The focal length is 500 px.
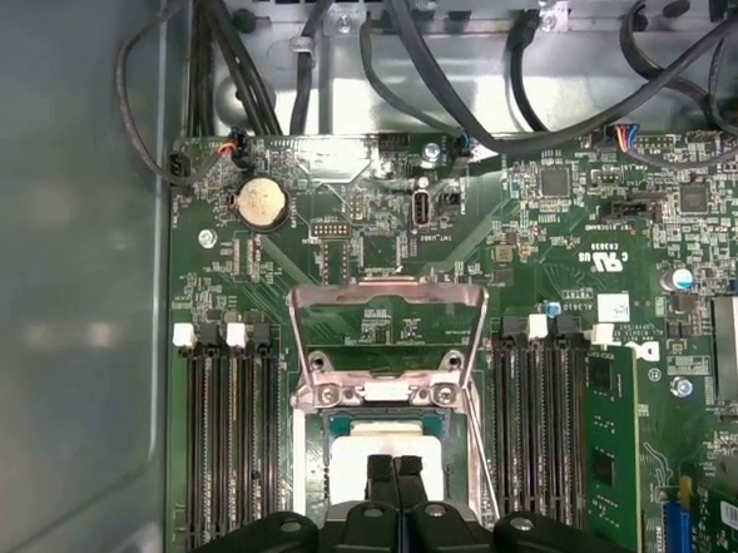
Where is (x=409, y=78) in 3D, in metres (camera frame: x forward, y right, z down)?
(0.228, 0.018, -0.090)

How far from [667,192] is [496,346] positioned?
0.321 feet

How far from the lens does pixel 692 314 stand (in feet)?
0.668

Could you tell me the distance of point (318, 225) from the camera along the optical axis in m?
0.209

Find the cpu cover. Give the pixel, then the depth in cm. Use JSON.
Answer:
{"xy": [385, 292], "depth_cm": 20.4}

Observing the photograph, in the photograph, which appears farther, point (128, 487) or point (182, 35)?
point (182, 35)

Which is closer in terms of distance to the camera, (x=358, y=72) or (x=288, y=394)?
(x=288, y=394)

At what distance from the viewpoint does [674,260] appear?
0.675ft

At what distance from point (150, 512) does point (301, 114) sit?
0.178 metres

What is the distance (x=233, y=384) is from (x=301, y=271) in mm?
53

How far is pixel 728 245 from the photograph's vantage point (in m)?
0.206

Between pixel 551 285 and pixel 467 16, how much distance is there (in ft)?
0.418

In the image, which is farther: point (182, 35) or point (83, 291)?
point (182, 35)

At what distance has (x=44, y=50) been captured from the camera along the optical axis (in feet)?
0.436

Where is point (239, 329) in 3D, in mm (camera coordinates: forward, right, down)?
(187, -49, 20)

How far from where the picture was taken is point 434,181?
0.210 meters

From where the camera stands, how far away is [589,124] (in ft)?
0.661

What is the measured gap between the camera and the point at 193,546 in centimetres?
19.5
